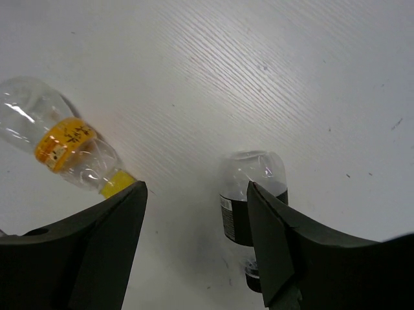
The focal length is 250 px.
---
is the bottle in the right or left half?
left
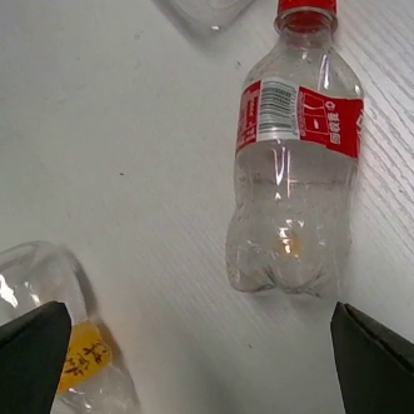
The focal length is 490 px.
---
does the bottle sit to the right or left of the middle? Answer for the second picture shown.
right
